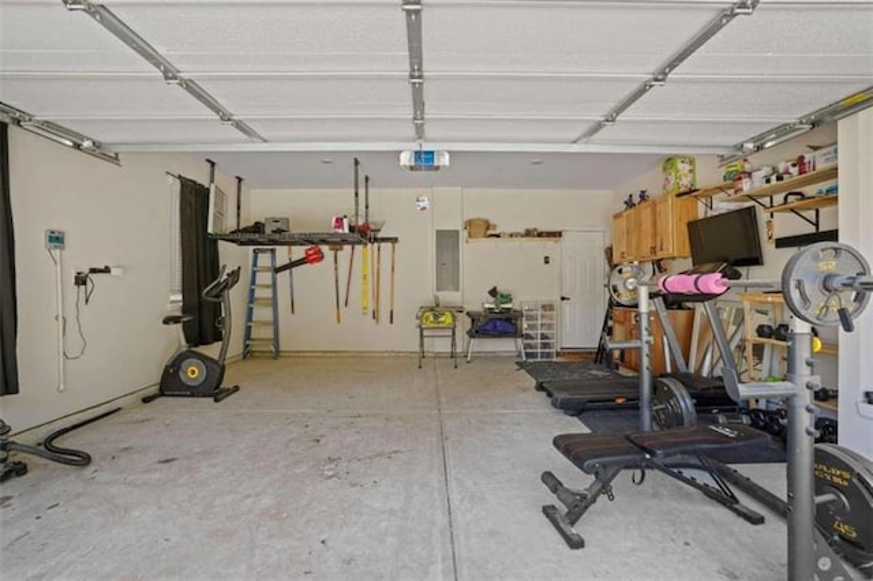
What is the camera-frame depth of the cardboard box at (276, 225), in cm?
573.4
